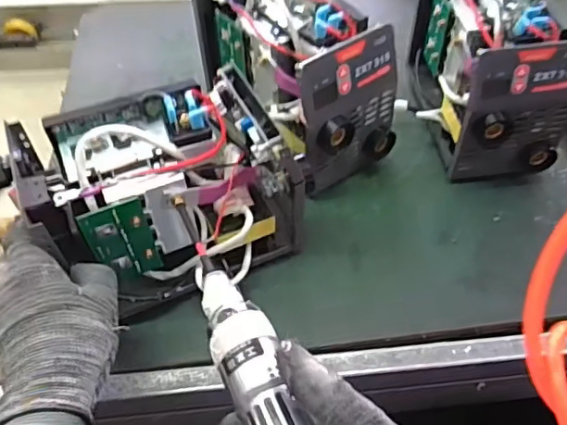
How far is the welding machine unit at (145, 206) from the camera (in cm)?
48.8
